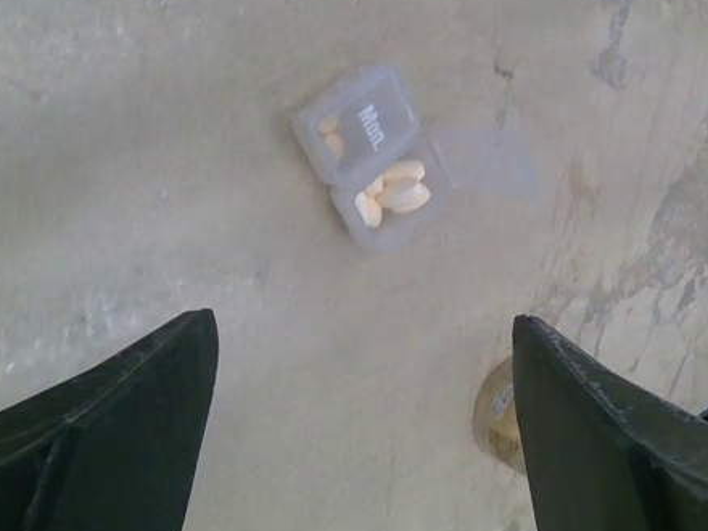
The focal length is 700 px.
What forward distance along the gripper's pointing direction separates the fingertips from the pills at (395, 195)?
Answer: 92 millimeters.
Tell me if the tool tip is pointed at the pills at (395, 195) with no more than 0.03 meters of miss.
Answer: No.
